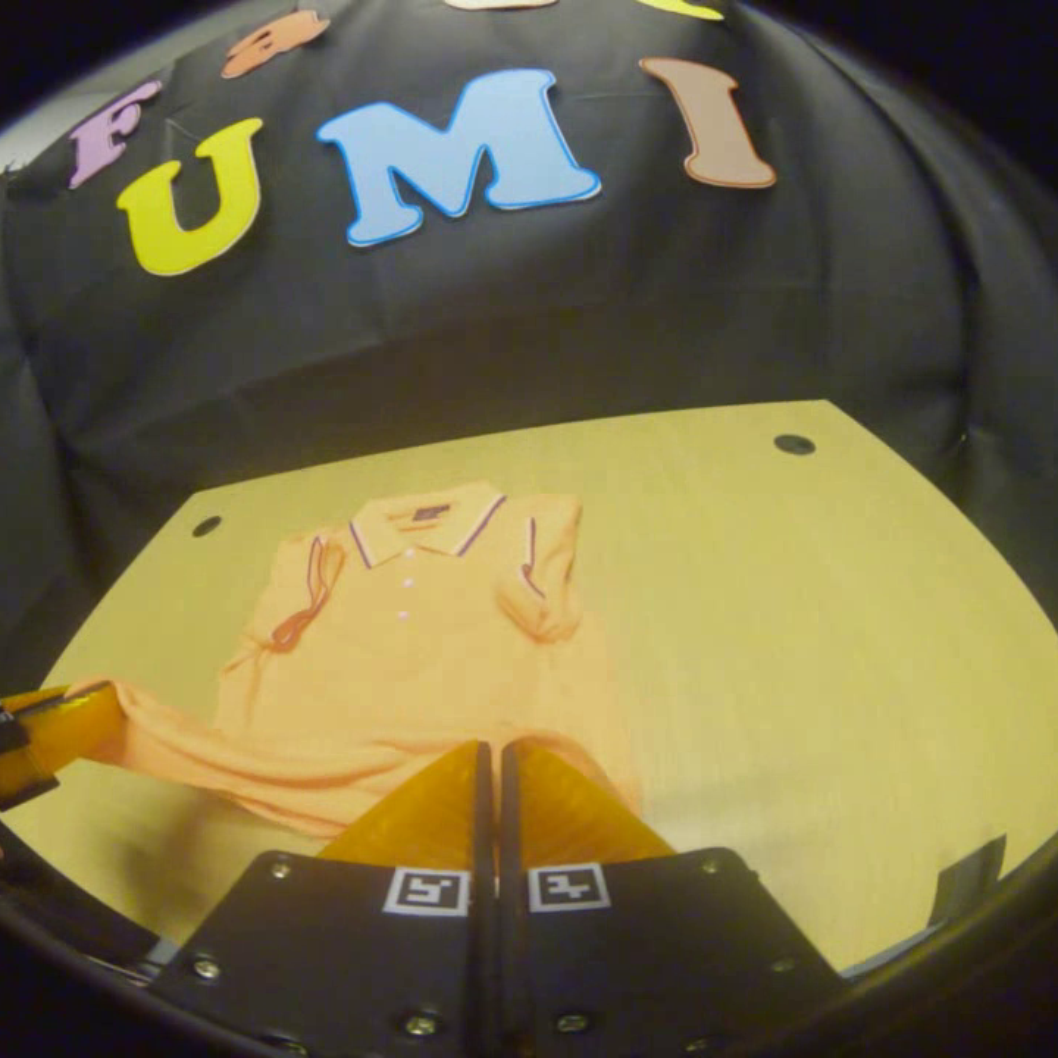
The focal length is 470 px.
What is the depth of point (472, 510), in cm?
46.7
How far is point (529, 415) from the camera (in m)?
0.632
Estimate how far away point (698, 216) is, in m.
0.428
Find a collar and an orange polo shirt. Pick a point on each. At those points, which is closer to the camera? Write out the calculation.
Collar: pixel (460, 509), depth ~ 47.4 cm
Orange polo shirt: pixel (420, 637), depth ~ 34.7 cm
Depths: 34.7 < 47.4
Closer: orange polo shirt
